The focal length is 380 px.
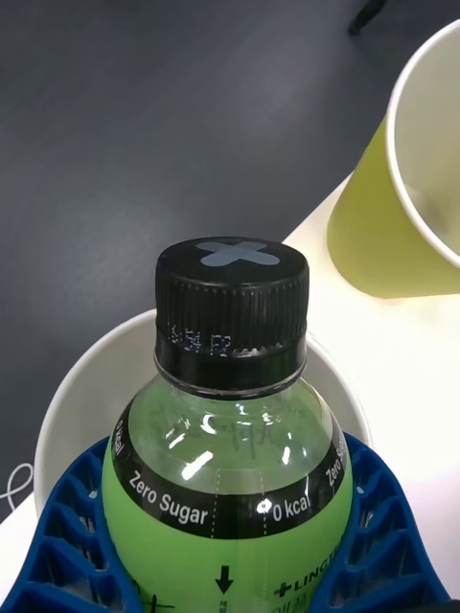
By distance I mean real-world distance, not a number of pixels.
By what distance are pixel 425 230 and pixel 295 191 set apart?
1.108 metres

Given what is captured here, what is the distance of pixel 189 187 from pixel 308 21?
2.478 ft

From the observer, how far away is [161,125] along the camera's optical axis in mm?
1305

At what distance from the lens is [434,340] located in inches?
18.73

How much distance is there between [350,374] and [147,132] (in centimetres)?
116.8

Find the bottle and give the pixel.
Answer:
(225,431)

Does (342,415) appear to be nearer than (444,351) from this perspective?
Yes

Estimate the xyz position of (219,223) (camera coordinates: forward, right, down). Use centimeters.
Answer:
(127.8, -2.8, -28.8)

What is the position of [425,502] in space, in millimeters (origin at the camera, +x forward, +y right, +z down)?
(455, 241, 237)

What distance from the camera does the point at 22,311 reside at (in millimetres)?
1234

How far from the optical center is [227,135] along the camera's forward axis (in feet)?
4.289

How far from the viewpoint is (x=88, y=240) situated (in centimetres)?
126.3

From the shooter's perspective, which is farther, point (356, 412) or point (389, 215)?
point (389, 215)

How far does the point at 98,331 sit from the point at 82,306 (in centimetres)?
9.8

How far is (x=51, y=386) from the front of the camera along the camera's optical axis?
3.963ft

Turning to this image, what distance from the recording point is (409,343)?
1.555 feet

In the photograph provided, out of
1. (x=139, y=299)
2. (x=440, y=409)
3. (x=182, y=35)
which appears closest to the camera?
(x=440, y=409)

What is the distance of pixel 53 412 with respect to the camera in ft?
0.751
